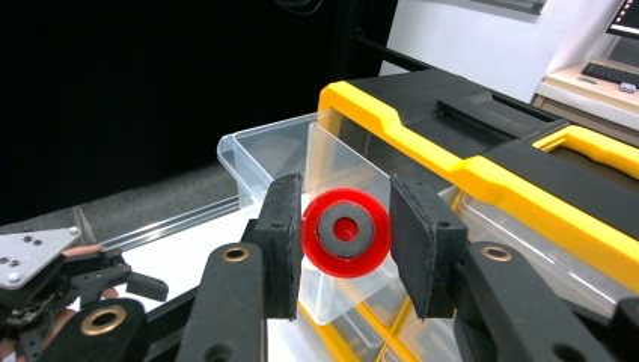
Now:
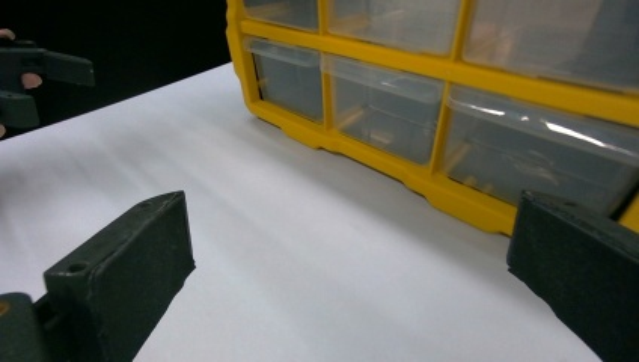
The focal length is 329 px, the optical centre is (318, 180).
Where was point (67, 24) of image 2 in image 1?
[128, 65]
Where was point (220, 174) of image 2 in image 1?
out of view
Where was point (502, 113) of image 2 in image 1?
out of view
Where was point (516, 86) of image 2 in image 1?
out of view
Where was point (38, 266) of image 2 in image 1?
out of view
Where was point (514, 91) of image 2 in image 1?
out of view
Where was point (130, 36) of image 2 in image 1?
[182, 81]
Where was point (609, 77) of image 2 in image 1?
out of view
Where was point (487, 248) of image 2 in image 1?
out of view
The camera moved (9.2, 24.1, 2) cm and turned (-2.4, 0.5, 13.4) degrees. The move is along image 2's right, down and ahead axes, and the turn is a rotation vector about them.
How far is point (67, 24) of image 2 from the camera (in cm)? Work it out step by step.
Same point in image 1: (128, 65)
Lens distortion: small
Corrected for the turn = (128, 65) rotated by (2.4, -0.5, -13.4) degrees = (98, 97)
Parallax in y = 97 − 24 = 73 px
Pixels from centre = 97 − 180 = -83 px
Depth = (focal length × move down − pixels from centre × move ahead) ÷ parallax = (329 × 24.1 − (-83) × 2) ÷ 73 = (7928.9 − (-166)) ÷ 73 = 8094.9 ÷ 73 = 110.9 cm
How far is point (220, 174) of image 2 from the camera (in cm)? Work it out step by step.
Same point in image 1: out of view, so can't triangulate
Depth by eye ≈ 33.9 cm
